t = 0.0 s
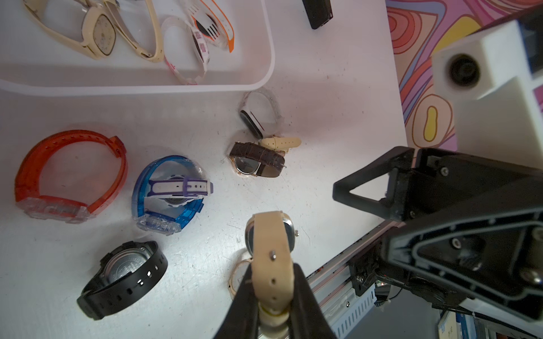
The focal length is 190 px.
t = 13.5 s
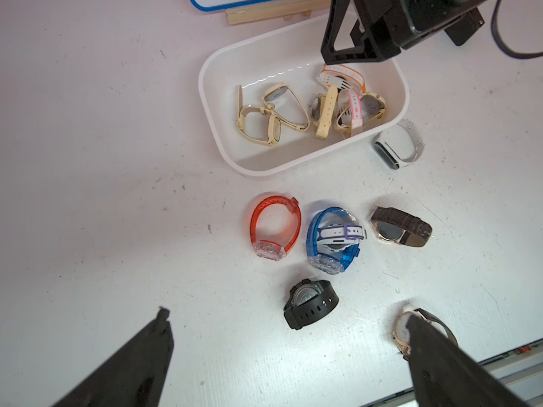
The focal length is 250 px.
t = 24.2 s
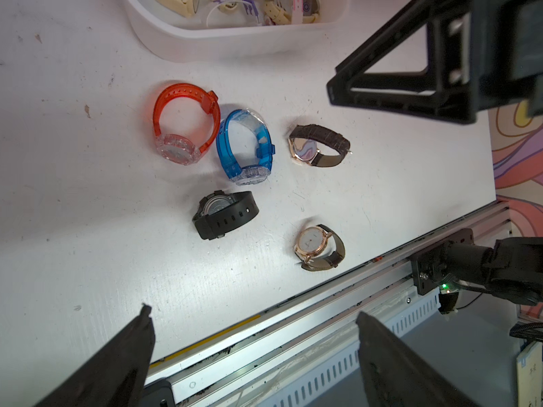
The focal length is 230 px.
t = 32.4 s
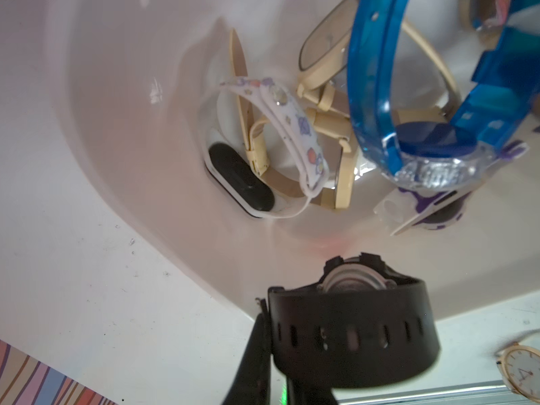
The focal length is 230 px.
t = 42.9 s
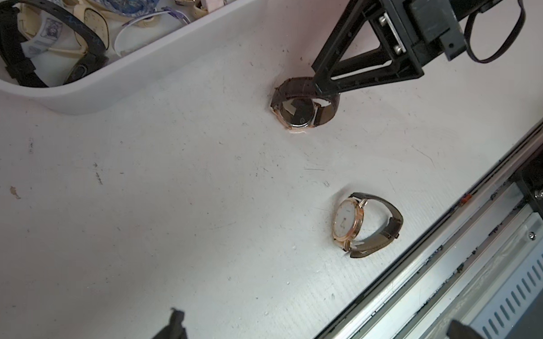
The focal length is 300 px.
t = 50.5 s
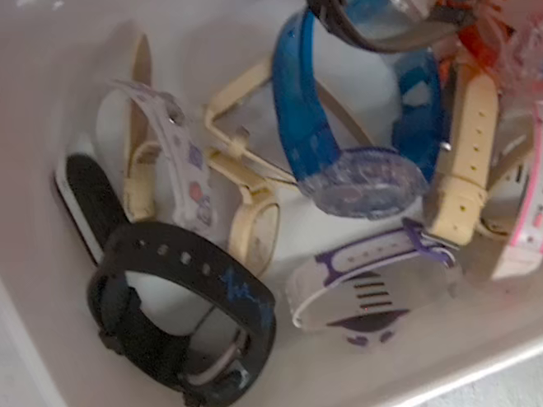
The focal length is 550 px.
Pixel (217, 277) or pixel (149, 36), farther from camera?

pixel (149, 36)

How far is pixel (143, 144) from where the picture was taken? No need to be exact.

22 cm

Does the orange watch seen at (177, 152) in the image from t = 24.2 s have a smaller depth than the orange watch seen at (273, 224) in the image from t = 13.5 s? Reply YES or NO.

YES

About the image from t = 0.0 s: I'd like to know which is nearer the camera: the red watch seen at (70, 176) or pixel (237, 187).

the red watch seen at (70, 176)

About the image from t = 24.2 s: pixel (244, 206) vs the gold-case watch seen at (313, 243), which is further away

the gold-case watch seen at (313, 243)

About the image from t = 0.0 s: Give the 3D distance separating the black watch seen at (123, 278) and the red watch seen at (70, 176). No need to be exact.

10 cm

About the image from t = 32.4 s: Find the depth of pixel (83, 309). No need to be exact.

24 cm

